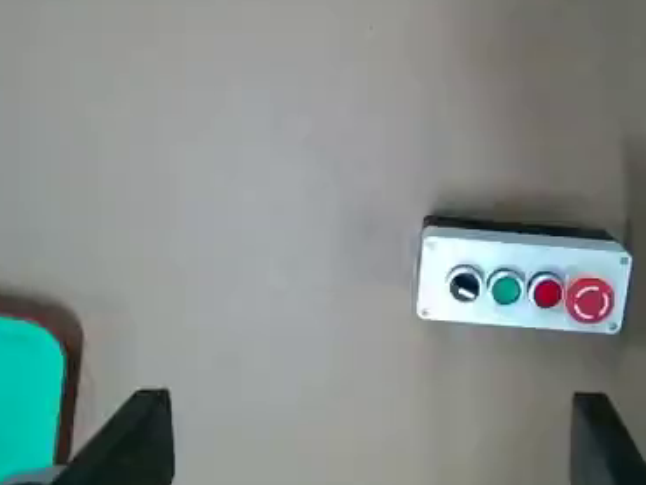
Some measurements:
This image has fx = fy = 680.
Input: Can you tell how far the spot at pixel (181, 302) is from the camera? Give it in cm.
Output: 65.3 centimetres
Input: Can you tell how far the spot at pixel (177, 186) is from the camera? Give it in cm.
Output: 62.2 centimetres
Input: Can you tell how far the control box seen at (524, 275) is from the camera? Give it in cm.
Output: 53.7 centimetres
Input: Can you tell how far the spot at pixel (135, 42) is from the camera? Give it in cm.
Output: 59.0 centimetres
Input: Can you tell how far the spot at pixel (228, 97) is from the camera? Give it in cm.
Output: 59.4 centimetres
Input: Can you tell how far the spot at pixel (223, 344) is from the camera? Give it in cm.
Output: 66.1 centimetres
